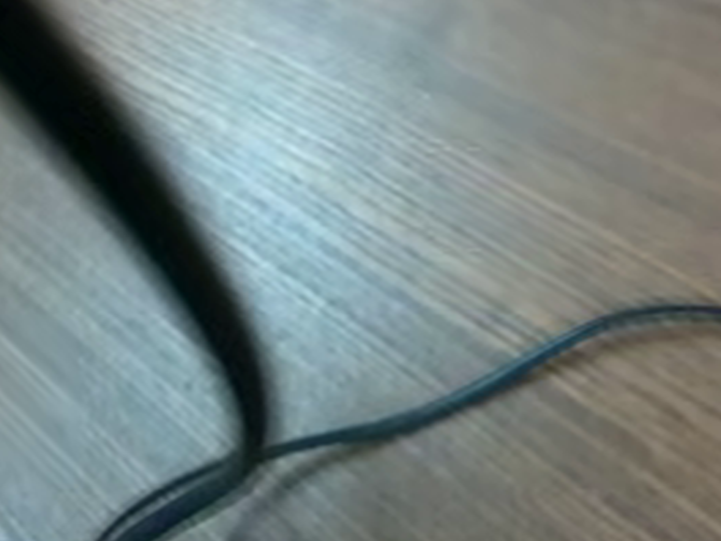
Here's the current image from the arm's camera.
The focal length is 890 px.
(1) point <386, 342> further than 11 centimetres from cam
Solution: yep
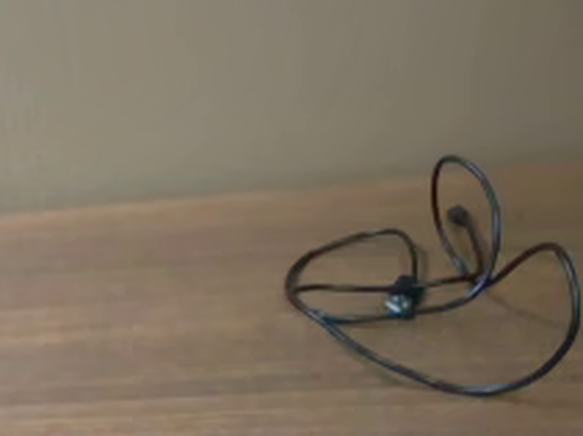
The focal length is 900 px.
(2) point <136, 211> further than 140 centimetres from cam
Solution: nope
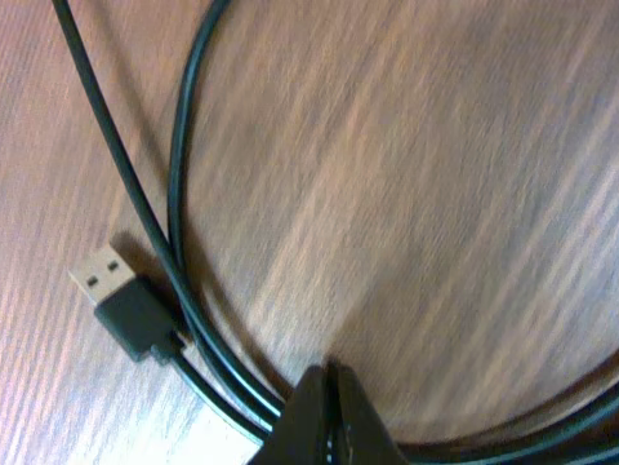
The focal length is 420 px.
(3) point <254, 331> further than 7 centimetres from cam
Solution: yep
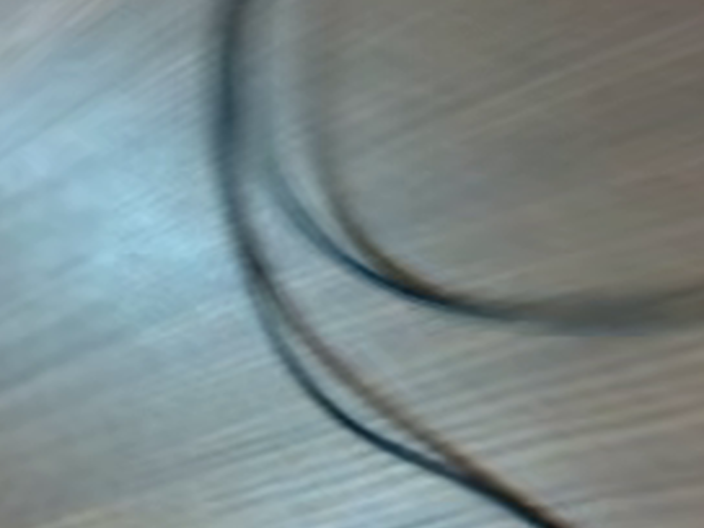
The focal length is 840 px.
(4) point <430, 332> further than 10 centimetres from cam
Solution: yep
